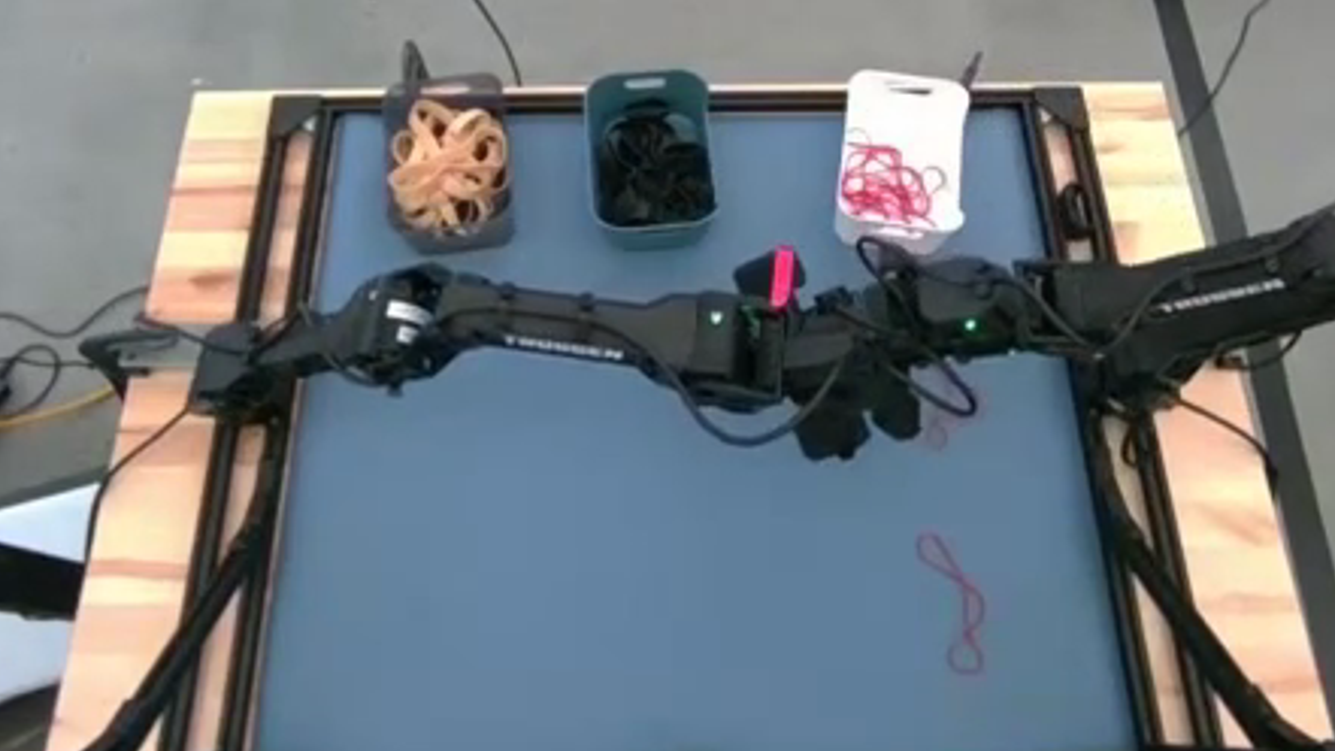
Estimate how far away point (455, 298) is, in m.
0.71
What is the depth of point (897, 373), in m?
0.90
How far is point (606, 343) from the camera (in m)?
0.71
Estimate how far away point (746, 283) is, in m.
0.88
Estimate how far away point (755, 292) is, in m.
0.87
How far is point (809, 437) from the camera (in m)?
0.86
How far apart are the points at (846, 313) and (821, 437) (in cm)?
12.0
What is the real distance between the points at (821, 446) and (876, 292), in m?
0.15
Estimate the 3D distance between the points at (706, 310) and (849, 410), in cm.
20.2
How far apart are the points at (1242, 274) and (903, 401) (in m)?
0.29
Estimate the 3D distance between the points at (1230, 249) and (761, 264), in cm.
37.4
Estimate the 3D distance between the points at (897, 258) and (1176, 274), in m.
0.25
